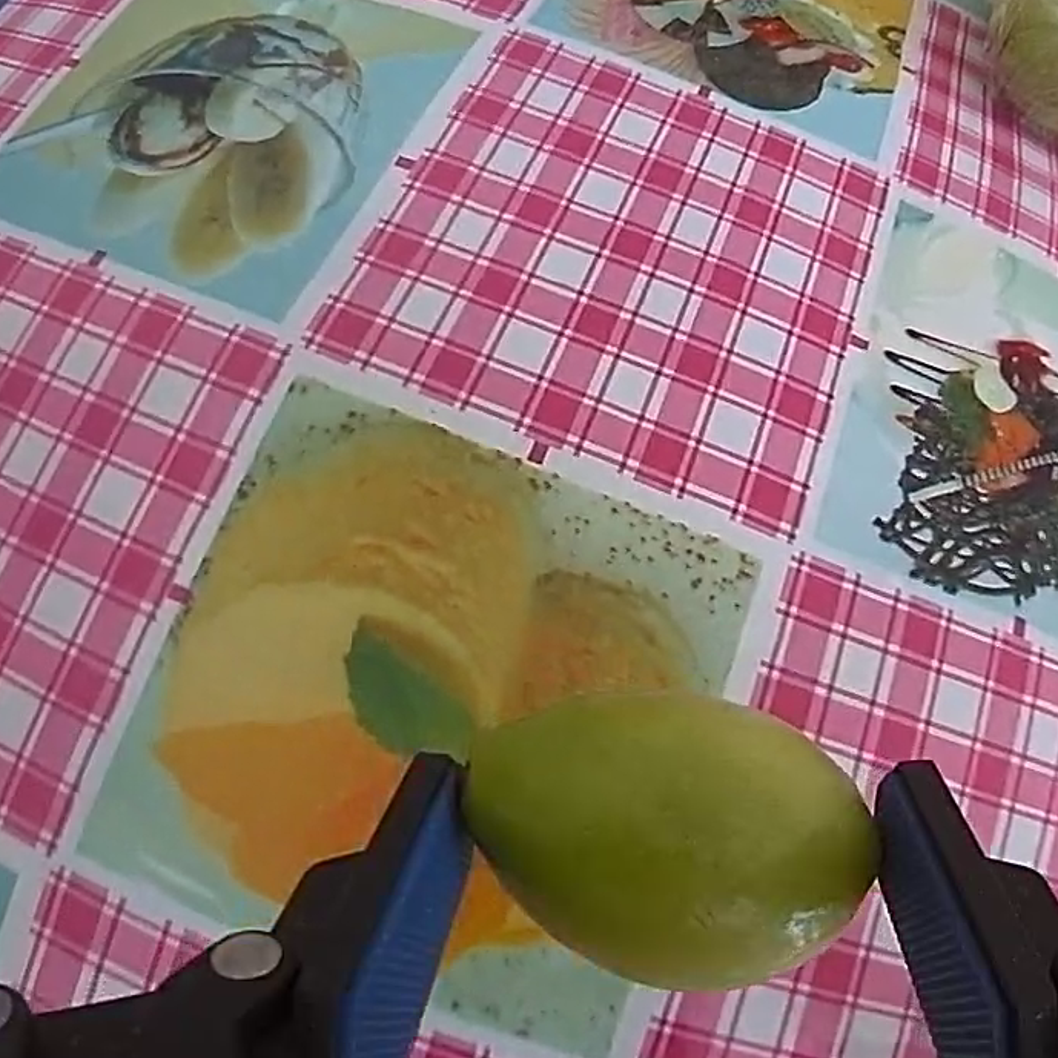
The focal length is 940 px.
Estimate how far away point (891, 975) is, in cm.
18.1
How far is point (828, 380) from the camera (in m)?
0.230
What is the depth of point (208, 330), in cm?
19.5
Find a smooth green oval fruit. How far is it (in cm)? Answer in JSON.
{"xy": [685, 842], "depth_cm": 10.1}
